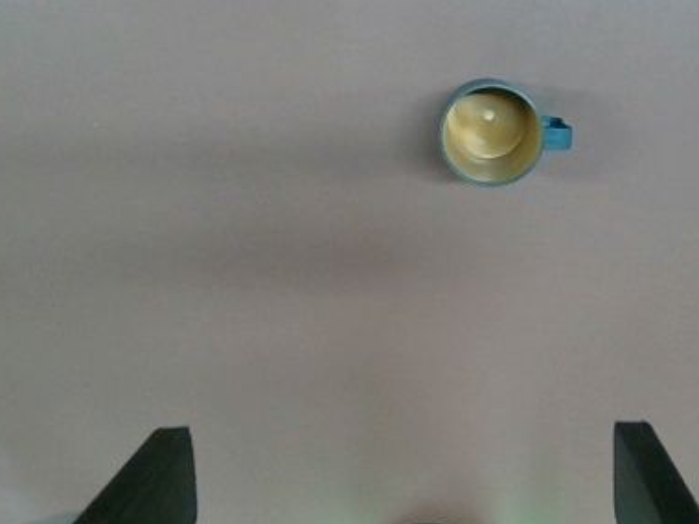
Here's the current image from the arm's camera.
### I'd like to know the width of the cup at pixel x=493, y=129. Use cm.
9.7 centimeters

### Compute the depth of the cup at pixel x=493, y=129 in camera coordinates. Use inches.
25.3 inches

